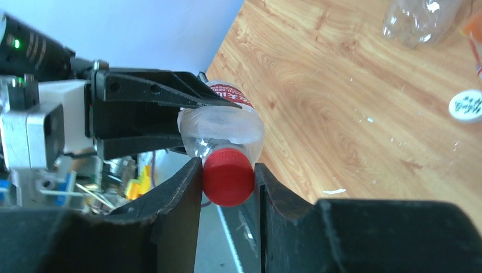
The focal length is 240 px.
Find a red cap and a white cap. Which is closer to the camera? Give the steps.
Red cap: pixel (228, 173), depth ≈ 13.6 cm
White cap: pixel (466, 102), depth ≈ 23.2 cm
Compare the depths: 13.6 < 23.2
Answer: red cap
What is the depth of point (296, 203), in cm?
8.1
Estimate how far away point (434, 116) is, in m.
0.260
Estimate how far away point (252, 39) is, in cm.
58.9
